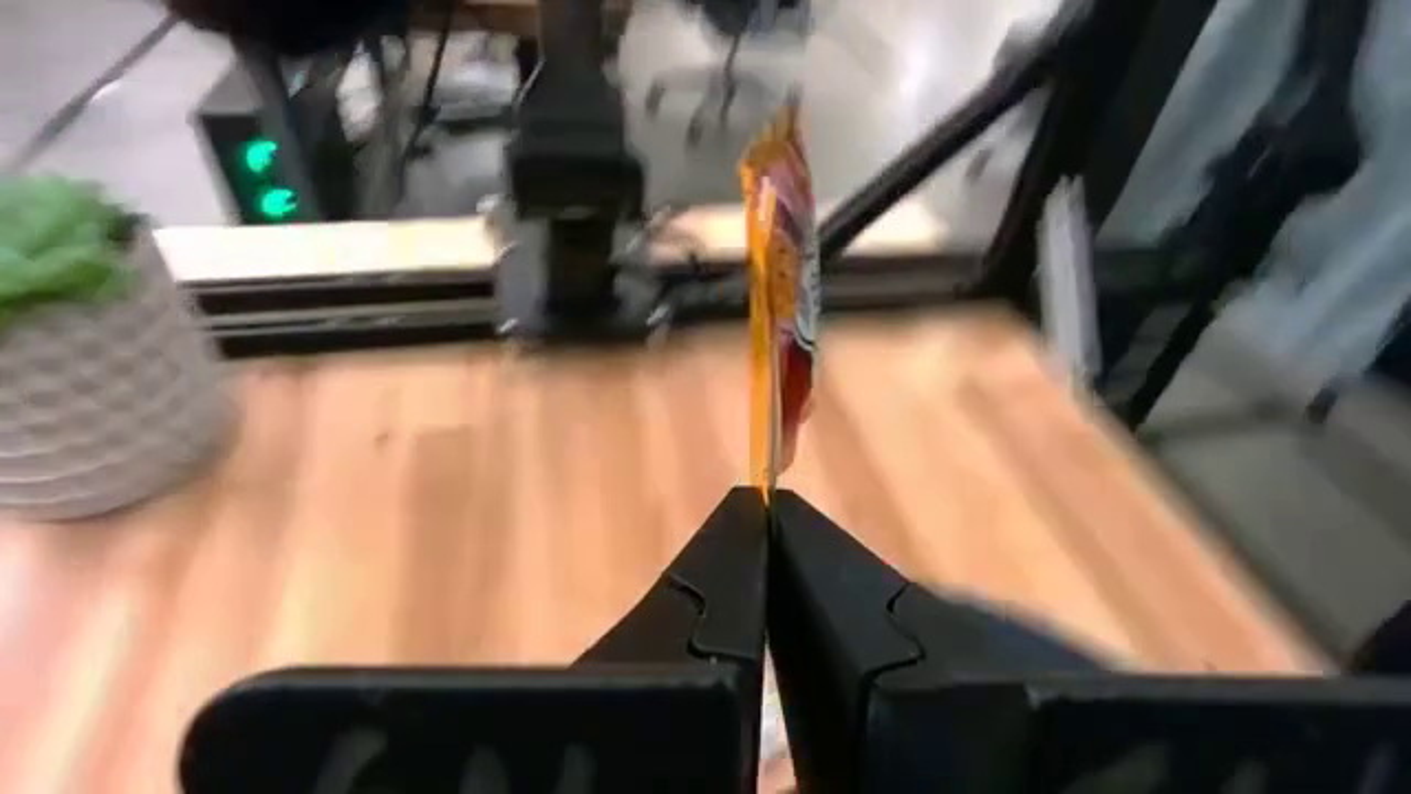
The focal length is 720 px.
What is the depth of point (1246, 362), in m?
1.90
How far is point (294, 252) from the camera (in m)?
0.58
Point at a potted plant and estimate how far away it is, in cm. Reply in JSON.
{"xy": [115, 400], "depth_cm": 36.2}
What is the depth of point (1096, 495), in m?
0.46
